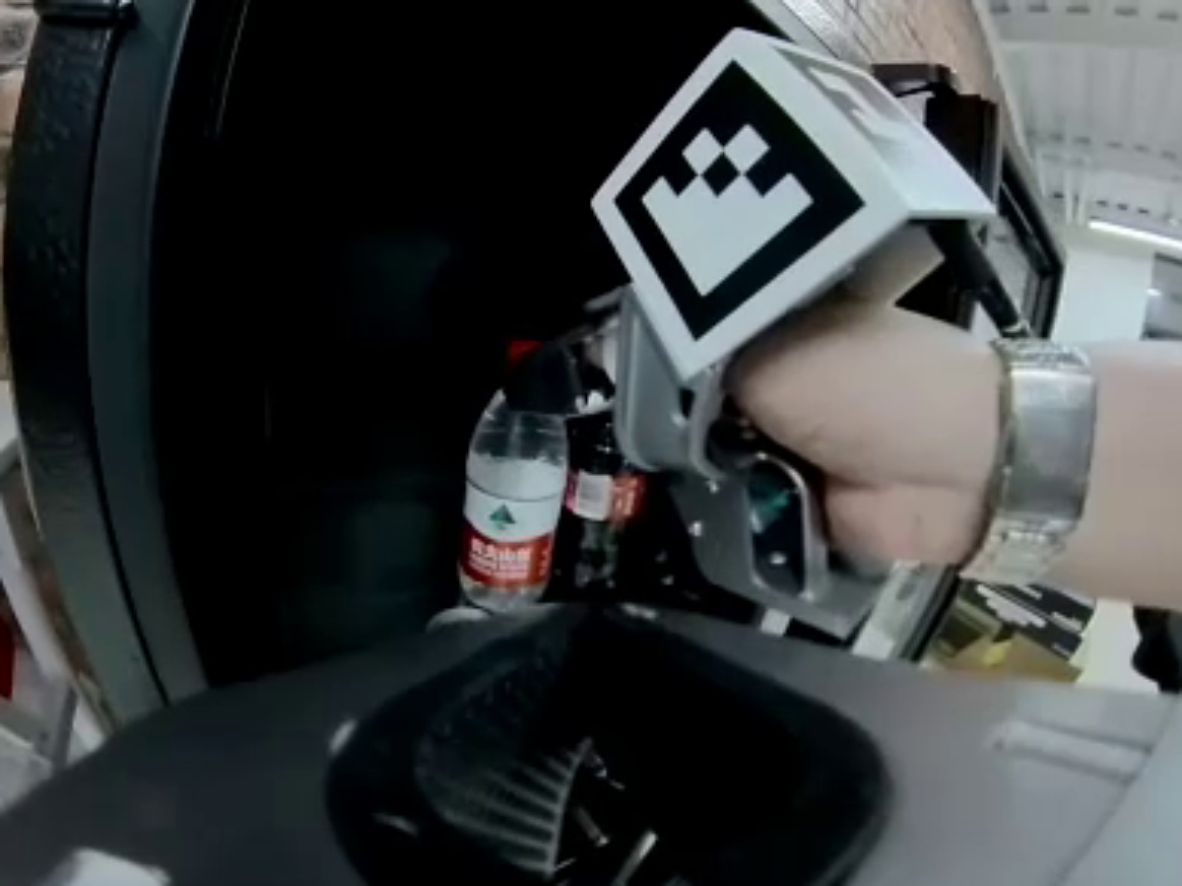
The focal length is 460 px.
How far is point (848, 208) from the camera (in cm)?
7.9
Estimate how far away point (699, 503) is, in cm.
15.0
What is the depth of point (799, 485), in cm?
12.6
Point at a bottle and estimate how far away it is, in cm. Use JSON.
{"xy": [516, 467], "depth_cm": 25.9}
